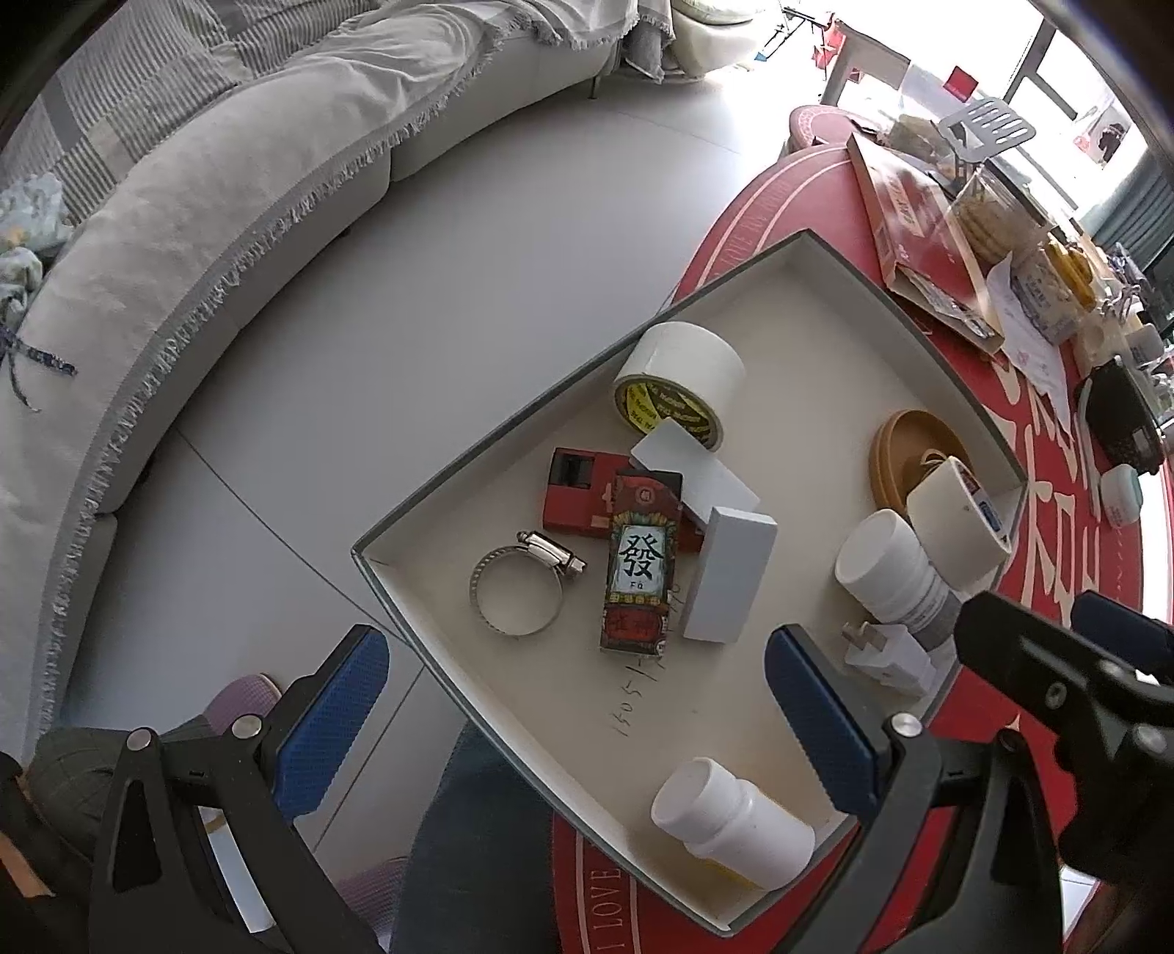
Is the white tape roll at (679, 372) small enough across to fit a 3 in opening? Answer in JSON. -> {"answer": true}
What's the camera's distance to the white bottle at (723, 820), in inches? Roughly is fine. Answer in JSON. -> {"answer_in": 5}
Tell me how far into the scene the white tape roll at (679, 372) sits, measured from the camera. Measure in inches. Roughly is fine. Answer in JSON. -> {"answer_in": 6}
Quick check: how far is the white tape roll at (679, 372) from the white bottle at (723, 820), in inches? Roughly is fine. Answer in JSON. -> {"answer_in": 6}
